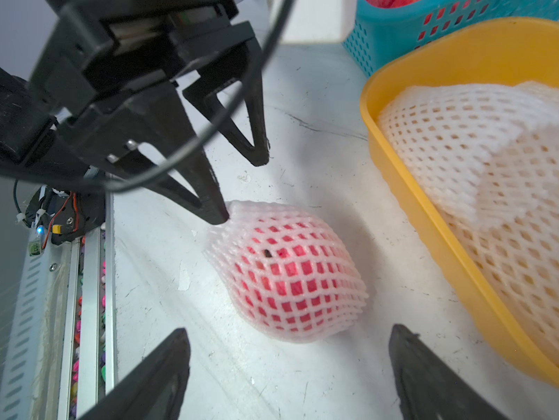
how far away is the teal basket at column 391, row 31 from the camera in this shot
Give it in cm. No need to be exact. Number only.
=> 19
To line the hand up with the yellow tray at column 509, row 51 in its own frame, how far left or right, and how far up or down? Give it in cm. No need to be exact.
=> right: 19; up: 11
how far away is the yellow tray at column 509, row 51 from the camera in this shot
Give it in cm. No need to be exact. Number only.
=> 20
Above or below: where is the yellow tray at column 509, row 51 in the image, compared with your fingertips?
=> above
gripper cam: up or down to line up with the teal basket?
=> up
